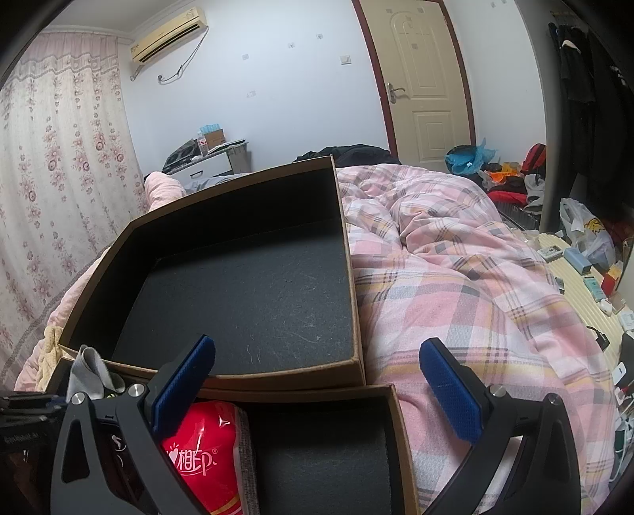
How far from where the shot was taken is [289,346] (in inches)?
7.38

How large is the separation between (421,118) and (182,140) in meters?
2.17

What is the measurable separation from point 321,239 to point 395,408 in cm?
20.1

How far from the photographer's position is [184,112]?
164.4cm

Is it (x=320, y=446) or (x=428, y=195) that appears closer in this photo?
(x=320, y=446)

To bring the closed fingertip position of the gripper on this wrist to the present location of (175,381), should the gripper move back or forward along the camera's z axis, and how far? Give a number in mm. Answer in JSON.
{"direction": "back", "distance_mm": 57}

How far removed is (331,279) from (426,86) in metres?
2.24

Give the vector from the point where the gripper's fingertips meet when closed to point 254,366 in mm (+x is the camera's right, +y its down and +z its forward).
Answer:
(-49, 39, 51)

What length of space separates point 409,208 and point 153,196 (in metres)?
0.61

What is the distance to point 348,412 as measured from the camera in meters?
0.12

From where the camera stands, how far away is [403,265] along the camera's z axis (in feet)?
0.76

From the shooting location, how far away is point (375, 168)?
722 millimetres

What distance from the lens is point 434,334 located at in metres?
0.13

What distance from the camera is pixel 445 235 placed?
0.931ft

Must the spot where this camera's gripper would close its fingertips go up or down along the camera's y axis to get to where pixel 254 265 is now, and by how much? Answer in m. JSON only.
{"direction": "up", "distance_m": 0.043}

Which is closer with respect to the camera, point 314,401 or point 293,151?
point 314,401

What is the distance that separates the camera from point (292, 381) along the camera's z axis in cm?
10.7

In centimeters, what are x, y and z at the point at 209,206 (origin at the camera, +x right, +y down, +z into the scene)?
(-13.4, -8.1, 28.2)

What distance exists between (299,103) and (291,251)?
6.442 ft

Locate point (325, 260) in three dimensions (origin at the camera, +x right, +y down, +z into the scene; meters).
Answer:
(0.010, -0.011, 0.246)

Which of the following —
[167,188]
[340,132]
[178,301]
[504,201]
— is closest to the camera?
[178,301]

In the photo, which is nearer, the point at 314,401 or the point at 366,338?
the point at 314,401

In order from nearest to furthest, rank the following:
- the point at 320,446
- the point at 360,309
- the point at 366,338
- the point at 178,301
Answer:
the point at 320,446 < the point at 366,338 < the point at 360,309 < the point at 178,301

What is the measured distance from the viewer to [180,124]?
1.71 meters

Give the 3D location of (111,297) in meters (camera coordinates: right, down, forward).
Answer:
(-0.274, 0.035, 0.244)

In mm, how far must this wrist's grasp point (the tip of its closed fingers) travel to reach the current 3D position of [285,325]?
79

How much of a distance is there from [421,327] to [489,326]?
0.04m
